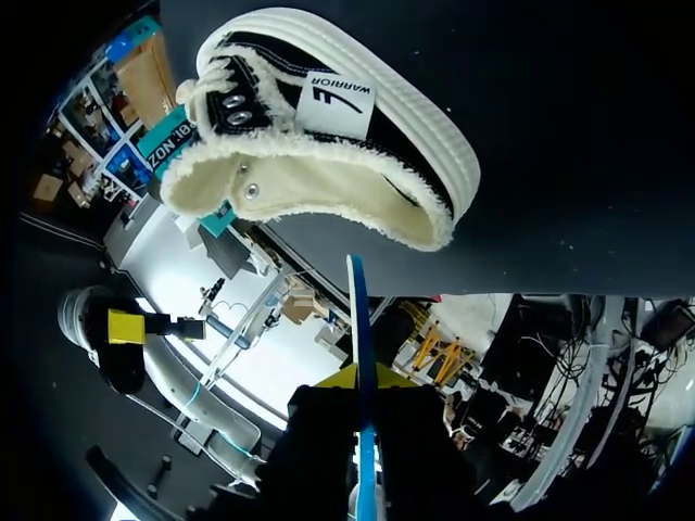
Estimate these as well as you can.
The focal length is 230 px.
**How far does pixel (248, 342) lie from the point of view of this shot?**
60.4 inches

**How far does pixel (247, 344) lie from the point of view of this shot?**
60.0 inches

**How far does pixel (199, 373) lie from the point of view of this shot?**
108.4 inches

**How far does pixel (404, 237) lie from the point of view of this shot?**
5.8 inches

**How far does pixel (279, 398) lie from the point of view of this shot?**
123.9 inches

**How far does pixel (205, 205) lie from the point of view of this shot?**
4.4 inches

